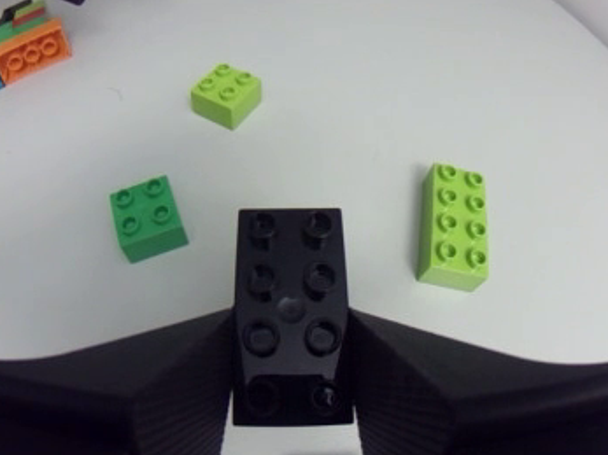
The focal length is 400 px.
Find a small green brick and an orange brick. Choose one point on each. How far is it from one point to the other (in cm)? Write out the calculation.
Small green brick: pixel (226, 95), depth ≈ 21.7 cm
Orange brick: pixel (35, 49), depth ≈ 24.5 cm
Difference in the image plane ≈ 17.7 cm
Depth difference = 24.5 - 21.7 = 2.8 cm
Distance = √(difference in the image plane² + depth difference²) = √(17.7² + 2.8²) = 17.9 cm
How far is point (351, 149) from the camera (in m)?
0.231
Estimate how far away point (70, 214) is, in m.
0.196
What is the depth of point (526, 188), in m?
0.228
